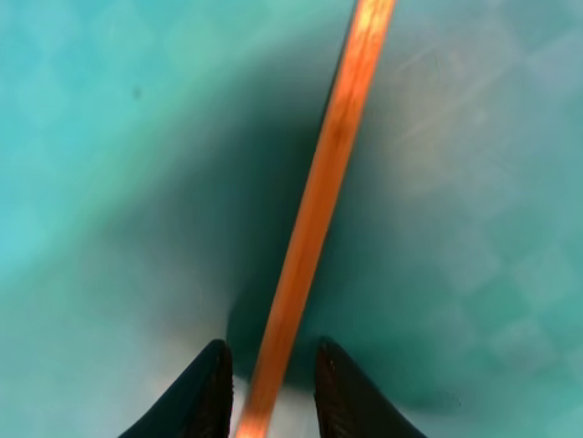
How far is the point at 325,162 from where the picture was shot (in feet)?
0.295

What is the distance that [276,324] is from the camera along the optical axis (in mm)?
95

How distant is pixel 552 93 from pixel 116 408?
129 mm

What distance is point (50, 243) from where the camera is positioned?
0.329ft

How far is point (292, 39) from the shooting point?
9.0 centimetres

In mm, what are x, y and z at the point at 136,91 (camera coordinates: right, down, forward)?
(-37, -30, 94)

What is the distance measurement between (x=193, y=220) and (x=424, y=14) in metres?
0.070

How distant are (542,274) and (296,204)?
0.057 m

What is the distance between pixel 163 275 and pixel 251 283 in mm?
22

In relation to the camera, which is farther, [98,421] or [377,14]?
[98,421]

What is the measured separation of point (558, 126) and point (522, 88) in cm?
1.1

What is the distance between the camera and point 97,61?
0.094m

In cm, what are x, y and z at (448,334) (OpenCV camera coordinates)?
(3.6, 2.7, 9.6)

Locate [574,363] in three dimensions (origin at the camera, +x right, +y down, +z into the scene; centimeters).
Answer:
(6.4, 3.3, 9.4)

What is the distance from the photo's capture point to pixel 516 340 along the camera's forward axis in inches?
3.72

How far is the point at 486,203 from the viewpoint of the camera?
0.091 metres

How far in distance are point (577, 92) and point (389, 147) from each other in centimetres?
4.0

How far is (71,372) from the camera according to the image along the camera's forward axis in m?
0.105

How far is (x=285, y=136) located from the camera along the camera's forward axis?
0.093m
